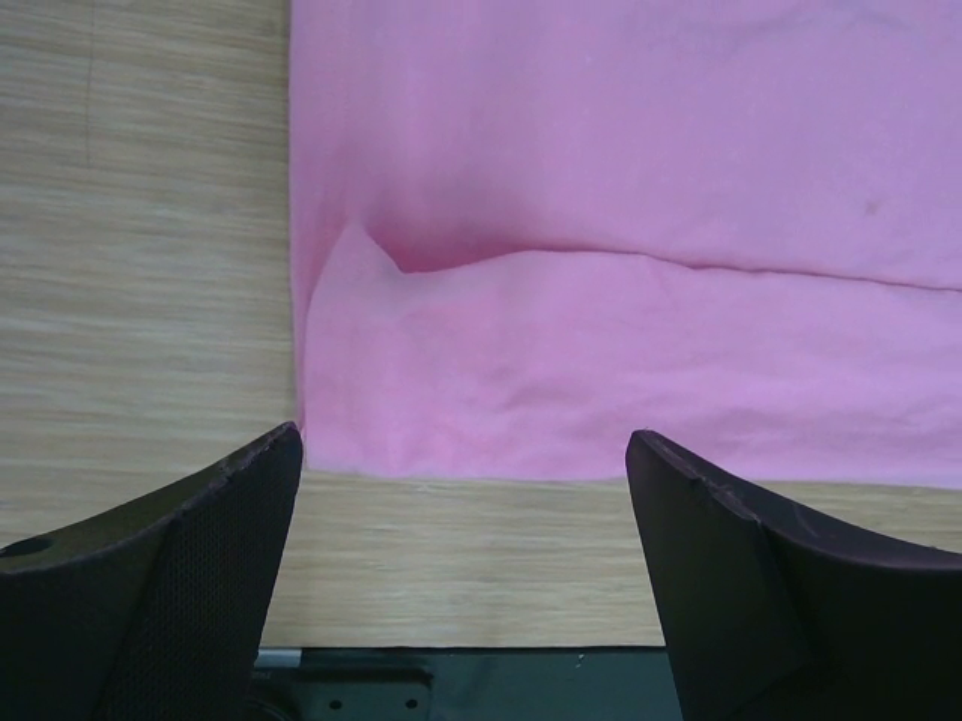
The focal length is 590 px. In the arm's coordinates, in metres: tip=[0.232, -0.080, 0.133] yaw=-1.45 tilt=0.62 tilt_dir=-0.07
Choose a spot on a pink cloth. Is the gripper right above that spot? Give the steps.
Pink cloth: at (586, 224)
Spot straight below the gripper: (435, 331)
Error right in the picture ≈ 0.067 m
Error up in the picture ≈ 0.047 m
Picture right, in the arm's axes = (cos(yaw), sin(yaw)) = (cos(-1.45), sin(-1.45)) = (0.121, -0.993)
Picture up, in the arm's axes = (-sin(yaw), cos(yaw)) = (0.993, 0.121)
Move = error right · picture right + error up · picture up = 0.067 · (0.121, -0.993) + 0.047 · (0.993, 0.121) = (0.055, -0.061) m
Target = tip + move = (0.232, -0.080) + (0.055, -0.061) = (0.287, -0.141) m
Distance to move = √(0.055² + (-0.061)²) = 0.082 m
Lined up (within 0.02 m)? 0.082 ≥ 0.02, so no
